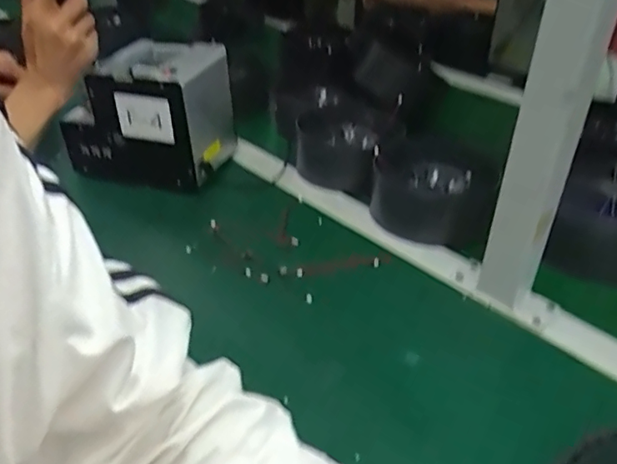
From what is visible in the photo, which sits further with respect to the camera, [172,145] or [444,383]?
[172,145]

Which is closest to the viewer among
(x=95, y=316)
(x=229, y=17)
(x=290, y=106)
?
(x=95, y=316)

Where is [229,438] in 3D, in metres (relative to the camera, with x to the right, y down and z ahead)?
(-0.047, 0.122, 0.335)

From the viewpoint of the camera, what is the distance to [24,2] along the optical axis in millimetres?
631

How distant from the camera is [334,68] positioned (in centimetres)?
85.8

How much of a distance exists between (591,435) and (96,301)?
35.6 centimetres

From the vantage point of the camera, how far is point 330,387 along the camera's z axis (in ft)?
1.656

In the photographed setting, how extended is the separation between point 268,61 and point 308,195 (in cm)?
38.4

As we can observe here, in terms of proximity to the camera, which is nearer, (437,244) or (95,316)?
(95,316)

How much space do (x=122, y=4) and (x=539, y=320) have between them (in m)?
1.138

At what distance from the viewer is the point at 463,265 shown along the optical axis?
0.585m

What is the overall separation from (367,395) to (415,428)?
0.048 metres

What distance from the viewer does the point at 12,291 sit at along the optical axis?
26.2 centimetres

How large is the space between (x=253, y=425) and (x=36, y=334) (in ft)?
0.461

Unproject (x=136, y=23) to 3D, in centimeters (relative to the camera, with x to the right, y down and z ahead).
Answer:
(-36.0, -43.5, 118.5)

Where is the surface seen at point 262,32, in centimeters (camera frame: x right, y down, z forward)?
(-10.0, -42.8, 122.1)

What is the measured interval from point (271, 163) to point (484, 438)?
44.0cm

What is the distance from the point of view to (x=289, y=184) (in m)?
0.728

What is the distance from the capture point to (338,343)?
51.6 centimetres

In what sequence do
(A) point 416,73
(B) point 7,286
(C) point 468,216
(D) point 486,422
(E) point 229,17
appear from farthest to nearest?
1. (E) point 229,17
2. (A) point 416,73
3. (C) point 468,216
4. (D) point 486,422
5. (B) point 7,286

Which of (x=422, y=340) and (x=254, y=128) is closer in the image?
(x=422, y=340)

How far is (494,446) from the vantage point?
44.2cm

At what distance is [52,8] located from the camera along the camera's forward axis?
62.2cm
